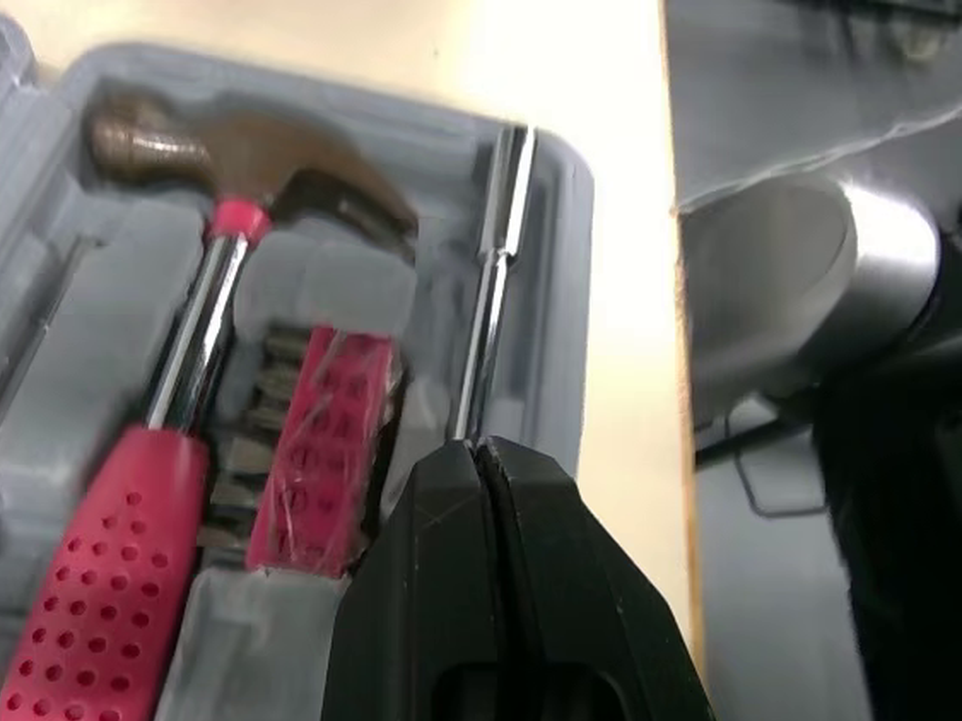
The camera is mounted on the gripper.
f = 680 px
How wide is the pink bit rack where the fingers would close on it (inches)? 0.7 in
The pink bit rack to the chrome bar, how far (inches)? 2.0 in
What's the camera depth reading for the pink bit rack (inches)? 4.6 in
How far does the camera sit from the chrome bar (inches)? 5.4 in
Can you estimate how long the pink bit rack is (inches)? 1.7 in
